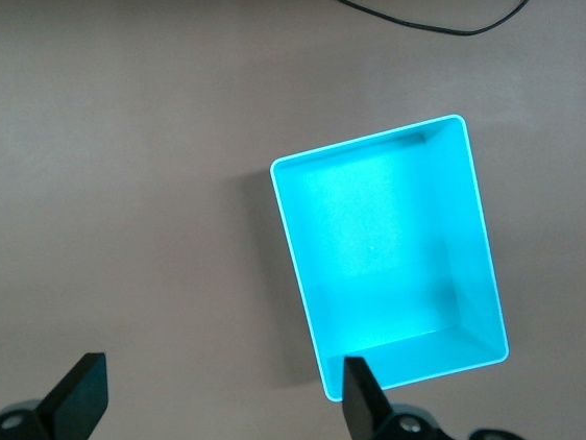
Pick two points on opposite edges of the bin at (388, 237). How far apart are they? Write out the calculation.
Actual size ≈ 25.6 cm
Edges: (297, 281), (487, 236)
Apparent size = √((487 - 297)² + (281 - 236)²) = 195 px
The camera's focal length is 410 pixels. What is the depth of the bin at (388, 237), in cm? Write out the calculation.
Distance = focal length × actual size / apparent size = 410 × 25.6 / 195 = 53.8 cm
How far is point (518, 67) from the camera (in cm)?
56.8
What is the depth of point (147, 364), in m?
0.615
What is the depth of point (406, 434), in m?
0.100
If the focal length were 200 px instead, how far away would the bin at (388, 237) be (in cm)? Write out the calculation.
Distance = focal length × actual size / apparent size = 200 × 25.6 / 195 = 26.3 cm
